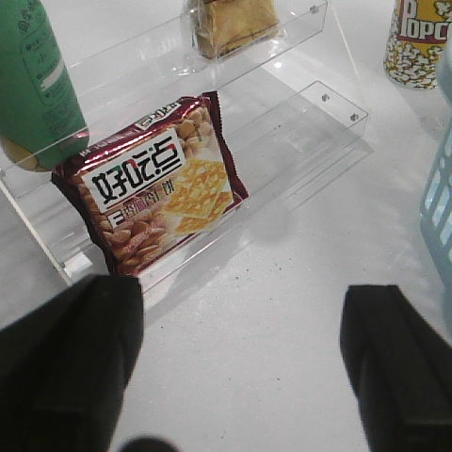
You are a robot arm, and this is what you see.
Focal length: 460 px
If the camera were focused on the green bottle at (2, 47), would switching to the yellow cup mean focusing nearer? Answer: no
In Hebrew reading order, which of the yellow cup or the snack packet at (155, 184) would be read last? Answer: the snack packet
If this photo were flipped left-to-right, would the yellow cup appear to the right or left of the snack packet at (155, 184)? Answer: left
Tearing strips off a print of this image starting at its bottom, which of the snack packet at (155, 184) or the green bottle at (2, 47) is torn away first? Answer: the snack packet
